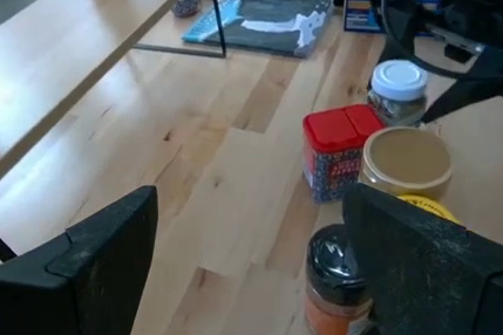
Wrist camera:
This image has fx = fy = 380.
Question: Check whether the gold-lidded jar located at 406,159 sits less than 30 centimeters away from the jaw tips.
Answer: yes

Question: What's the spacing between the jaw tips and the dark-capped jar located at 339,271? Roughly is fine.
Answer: ~15 centimeters

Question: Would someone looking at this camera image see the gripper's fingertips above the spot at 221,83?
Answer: no

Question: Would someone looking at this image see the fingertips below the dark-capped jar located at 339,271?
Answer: no

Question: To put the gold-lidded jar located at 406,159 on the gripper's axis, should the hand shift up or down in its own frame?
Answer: down

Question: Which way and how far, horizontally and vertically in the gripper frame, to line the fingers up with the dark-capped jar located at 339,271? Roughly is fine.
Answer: 7 centimeters right and 10 centimeters down

